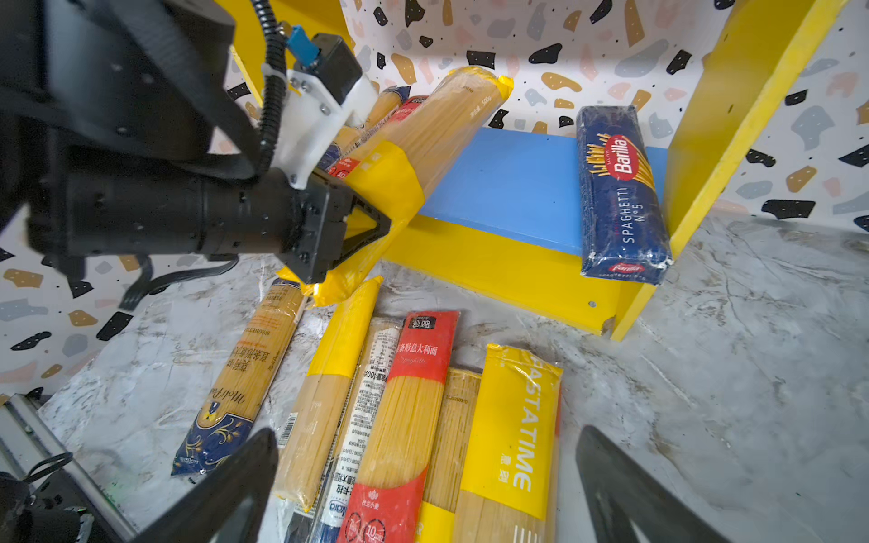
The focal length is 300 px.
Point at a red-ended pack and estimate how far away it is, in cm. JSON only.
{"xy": [381, 515], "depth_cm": 28.7}
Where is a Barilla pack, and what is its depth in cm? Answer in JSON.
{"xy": [626, 240], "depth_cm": 26.8}
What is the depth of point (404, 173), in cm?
28.0
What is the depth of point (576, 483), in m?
0.322
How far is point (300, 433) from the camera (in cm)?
35.7
